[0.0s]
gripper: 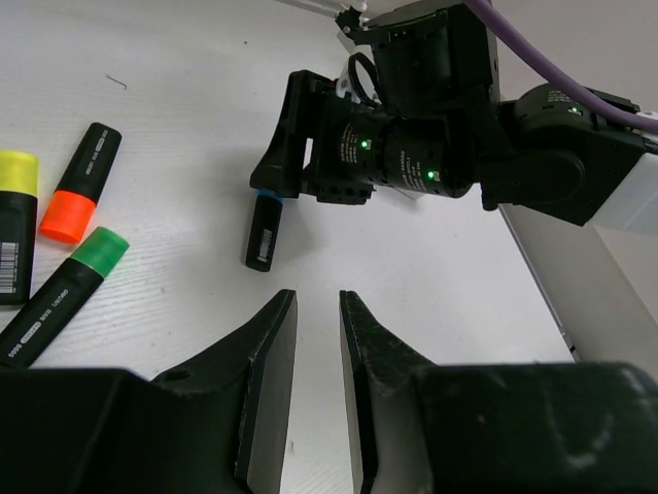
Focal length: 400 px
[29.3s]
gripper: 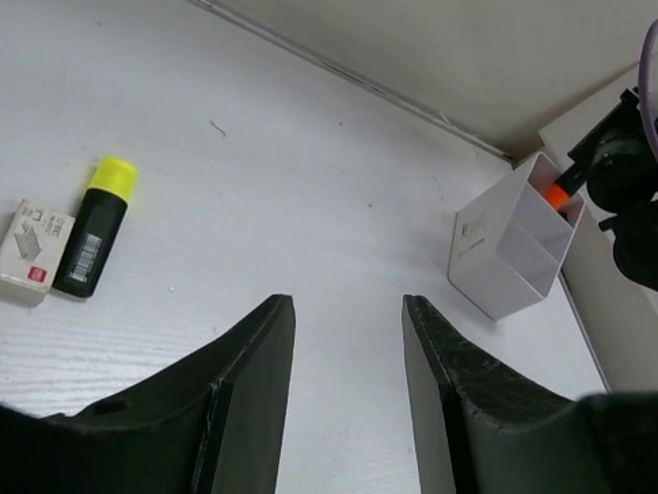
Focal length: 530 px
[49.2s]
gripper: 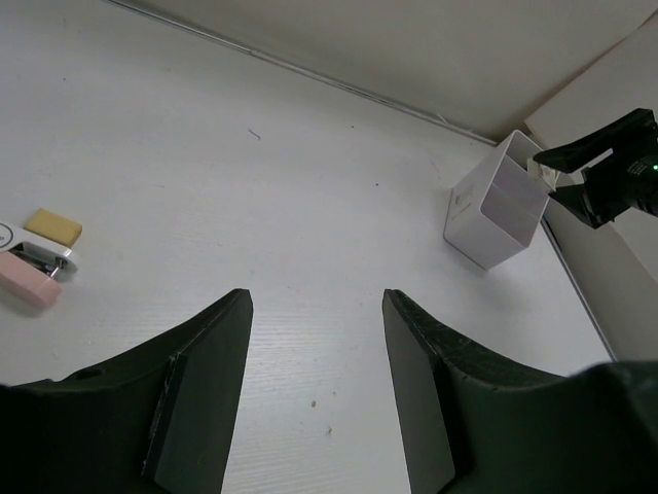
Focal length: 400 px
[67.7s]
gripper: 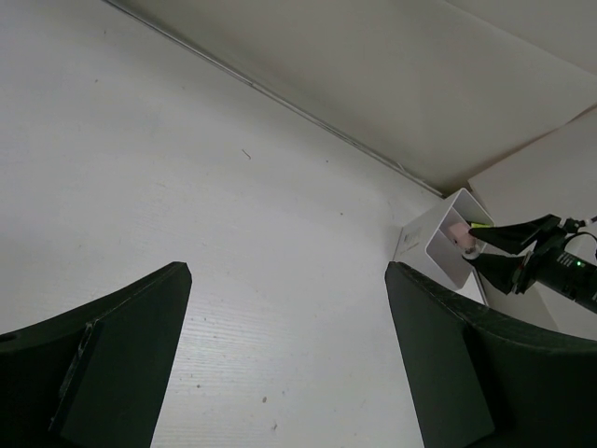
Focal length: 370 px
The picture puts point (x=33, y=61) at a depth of thirty-eight centimetres.
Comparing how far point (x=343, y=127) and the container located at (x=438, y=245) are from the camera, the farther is point (x=343, y=127).
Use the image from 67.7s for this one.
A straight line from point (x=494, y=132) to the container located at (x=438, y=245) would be thirty-eight centimetres long.
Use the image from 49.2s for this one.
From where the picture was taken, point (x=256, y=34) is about sixty-one centimetres away.
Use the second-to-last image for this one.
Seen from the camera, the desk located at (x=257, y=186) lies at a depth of forty-six centimetres.
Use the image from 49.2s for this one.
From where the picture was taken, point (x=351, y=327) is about forty-two centimetres away.
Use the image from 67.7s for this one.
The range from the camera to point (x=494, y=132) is eighty-one centimetres.
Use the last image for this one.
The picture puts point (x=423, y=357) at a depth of eleven centimetres.
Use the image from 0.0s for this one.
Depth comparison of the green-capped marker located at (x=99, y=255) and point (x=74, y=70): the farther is point (x=74, y=70).
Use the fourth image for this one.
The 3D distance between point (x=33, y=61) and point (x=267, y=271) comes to thirty-four centimetres.
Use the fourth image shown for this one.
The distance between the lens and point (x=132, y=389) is ten centimetres.
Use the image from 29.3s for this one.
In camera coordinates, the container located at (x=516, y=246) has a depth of sixty centimetres.
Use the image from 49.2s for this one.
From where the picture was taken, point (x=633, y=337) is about seventy centimetres away.
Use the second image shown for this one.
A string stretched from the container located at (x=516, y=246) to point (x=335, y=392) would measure thirty centimetres.
